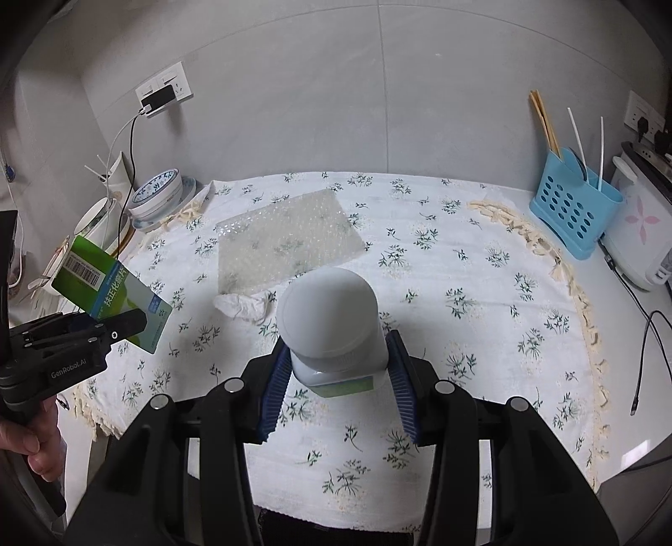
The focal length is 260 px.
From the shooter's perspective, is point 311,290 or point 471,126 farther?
point 471,126

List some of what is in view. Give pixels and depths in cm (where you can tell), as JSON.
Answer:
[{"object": "blue utensil basket", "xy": [573, 214]}, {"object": "white capped bottle", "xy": [332, 319], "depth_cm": 8.5}, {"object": "crumpled white tissue", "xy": [242, 307], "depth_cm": 28.6}, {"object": "white appliance", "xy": [639, 235]}]

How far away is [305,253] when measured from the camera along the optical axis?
0.375 m

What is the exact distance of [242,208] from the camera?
47.2 cm

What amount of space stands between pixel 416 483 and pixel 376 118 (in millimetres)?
521

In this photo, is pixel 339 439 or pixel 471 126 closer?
pixel 339 439

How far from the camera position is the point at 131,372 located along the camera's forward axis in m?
0.272

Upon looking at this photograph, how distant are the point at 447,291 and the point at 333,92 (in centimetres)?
37.2

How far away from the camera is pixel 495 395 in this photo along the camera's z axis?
22.0 centimetres

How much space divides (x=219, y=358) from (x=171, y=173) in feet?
1.605

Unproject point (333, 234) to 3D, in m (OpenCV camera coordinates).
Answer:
(-0.015, -0.060, 0.391)

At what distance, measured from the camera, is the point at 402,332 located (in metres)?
0.283

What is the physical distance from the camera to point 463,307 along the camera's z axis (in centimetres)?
29.0

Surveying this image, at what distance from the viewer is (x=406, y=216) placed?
1.319ft

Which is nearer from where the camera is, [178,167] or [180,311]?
[180,311]

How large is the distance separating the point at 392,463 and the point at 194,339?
0.288 meters

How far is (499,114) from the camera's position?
327mm

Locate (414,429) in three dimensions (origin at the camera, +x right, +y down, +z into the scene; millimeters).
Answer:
(20, 44, 62)
